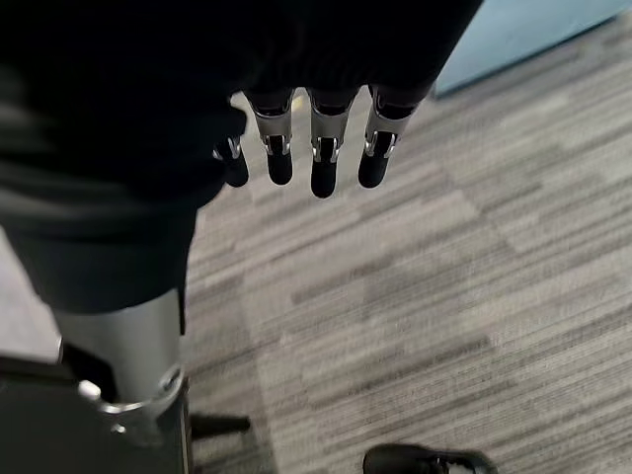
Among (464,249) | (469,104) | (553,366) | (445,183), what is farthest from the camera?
(469,104)

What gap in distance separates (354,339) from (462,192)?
1.309 feet

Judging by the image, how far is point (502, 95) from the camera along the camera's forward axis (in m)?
0.785

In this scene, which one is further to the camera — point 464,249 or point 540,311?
point 464,249

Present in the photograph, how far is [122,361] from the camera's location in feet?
0.232

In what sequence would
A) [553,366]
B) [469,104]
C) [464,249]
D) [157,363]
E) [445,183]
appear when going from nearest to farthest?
[157,363] → [553,366] → [464,249] → [445,183] → [469,104]

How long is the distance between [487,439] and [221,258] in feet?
2.128

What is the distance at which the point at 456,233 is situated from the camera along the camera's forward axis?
643 millimetres

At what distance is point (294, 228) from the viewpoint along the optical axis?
0.781 m

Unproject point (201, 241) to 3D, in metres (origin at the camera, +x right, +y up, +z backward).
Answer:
(-0.275, 0.028, -0.859)

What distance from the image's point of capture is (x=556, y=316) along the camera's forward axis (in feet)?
1.711

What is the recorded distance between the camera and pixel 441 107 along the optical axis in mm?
825

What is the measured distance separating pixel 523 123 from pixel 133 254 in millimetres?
908

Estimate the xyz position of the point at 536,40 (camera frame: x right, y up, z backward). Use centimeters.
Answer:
(56.2, 50.5, -74.5)

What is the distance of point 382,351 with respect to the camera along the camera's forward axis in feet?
1.885

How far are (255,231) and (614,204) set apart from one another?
0.745 metres

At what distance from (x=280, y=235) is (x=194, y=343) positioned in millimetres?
322

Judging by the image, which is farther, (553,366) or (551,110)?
(551,110)

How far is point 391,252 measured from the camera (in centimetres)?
66.6

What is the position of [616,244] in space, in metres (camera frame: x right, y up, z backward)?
(0.554, 0.013, -0.548)

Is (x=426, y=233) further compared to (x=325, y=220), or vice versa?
(x=325, y=220)

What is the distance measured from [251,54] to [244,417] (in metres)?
0.644

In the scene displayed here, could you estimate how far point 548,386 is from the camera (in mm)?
479
